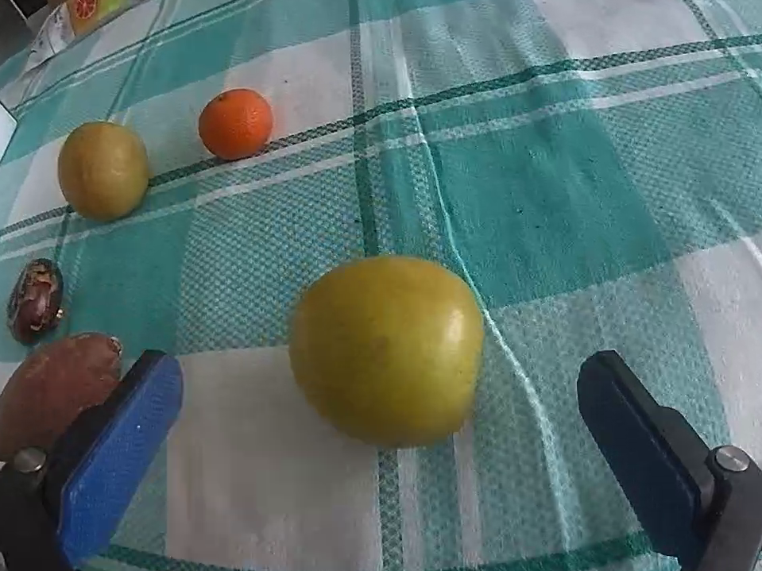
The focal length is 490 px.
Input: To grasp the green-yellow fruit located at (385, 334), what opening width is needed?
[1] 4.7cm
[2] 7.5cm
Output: [1] 4.7cm
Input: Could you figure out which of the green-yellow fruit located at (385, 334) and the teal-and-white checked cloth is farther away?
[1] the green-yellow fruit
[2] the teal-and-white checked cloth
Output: [2] the teal-and-white checked cloth
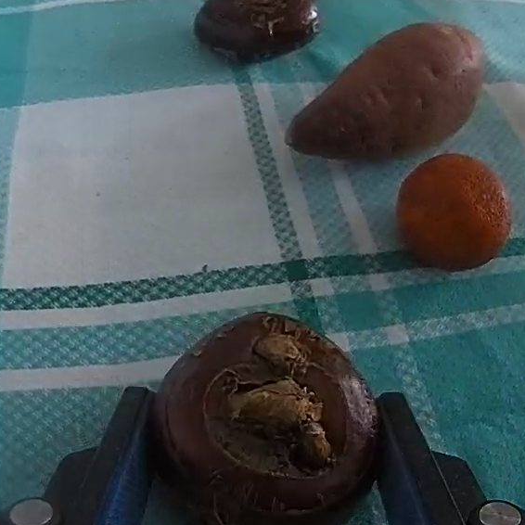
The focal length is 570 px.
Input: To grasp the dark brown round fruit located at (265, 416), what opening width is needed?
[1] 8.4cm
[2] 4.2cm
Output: [2] 4.2cm
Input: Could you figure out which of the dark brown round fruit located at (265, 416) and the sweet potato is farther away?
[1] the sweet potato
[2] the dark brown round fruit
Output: [1] the sweet potato
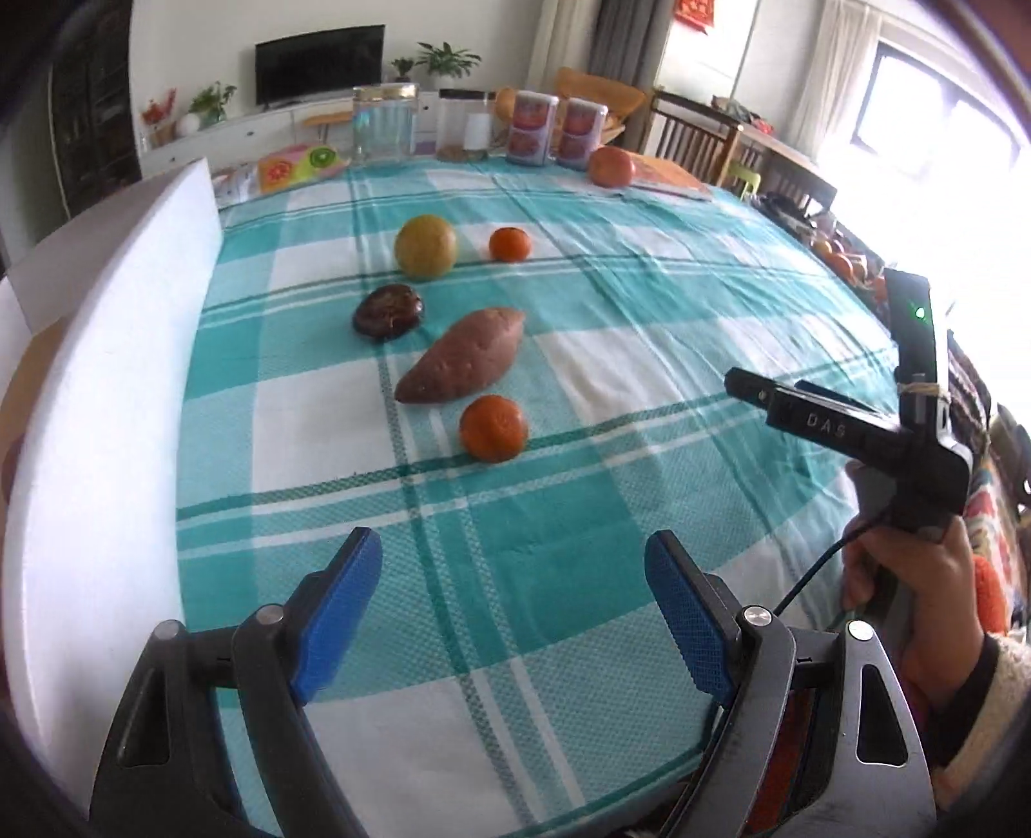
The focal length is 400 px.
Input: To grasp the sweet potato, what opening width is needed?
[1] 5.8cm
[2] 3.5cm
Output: [2] 3.5cm
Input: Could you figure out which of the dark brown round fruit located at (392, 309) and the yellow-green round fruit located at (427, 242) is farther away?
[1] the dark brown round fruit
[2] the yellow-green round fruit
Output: [2] the yellow-green round fruit
